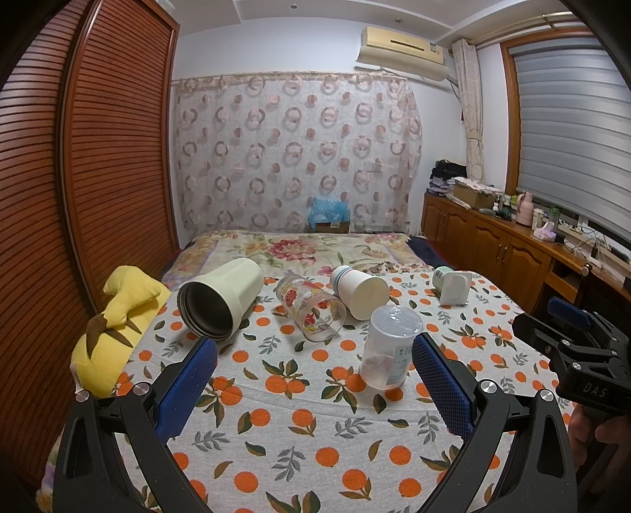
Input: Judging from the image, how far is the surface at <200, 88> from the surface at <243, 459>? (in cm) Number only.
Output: 248.0
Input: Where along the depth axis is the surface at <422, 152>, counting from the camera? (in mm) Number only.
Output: 2008
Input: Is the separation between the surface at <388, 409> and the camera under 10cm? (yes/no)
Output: No.
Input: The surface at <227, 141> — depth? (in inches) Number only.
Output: 72.3
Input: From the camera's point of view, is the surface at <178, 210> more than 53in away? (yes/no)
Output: Yes.
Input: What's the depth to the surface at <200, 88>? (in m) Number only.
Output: 1.564
